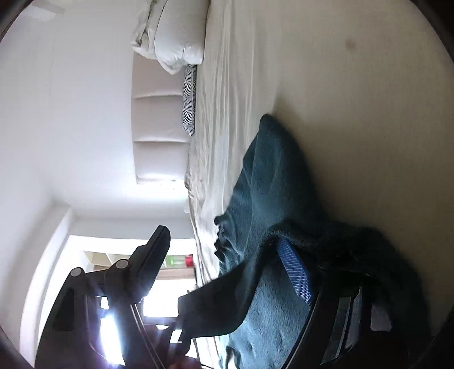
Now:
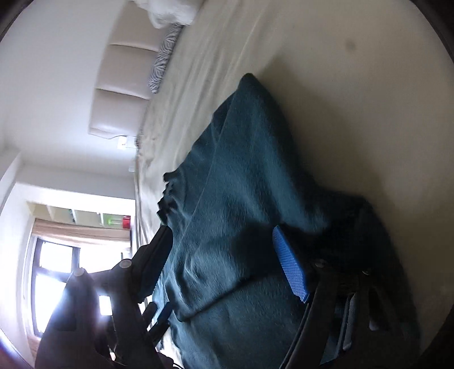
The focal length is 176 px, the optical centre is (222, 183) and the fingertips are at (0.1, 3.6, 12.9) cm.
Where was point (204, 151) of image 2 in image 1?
[243, 194]
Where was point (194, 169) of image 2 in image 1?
[240, 211]
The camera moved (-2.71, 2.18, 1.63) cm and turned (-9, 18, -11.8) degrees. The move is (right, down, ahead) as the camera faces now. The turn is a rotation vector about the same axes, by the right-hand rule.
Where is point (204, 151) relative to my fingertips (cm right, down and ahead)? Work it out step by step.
Same point in image 1: (243, 194)
Lens distortion: small
Corrected for the turn = (243, 194) rotated by (9, -18, 11.8) degrees = (188, 165)
Disparity in x = 188 − 204 = -16 px
Pixels from centre = 188 − 222 = -34 px
Depth = (focal length × move right − pixels from centre × move ahead) ÷ disparity = (176 × (-2.71) − (-34) × 1.63) ÷ (-16) = (-476.96 − (-55.42)) ÷ (-16) = -421.54 ÷ (-16) = 26.3 cm
Right of the camera ≈ -2.7 cm
Down from the camera ≈ -5.0 cm
From the fingertips = (right, down, depth) − fingertips = (-2.7, -5.0, 26.3) − (0.1, 3.6, 12.9) = (-2.8, -8.6, 13.4) cm
Would the fingertips close on that exact spot? no
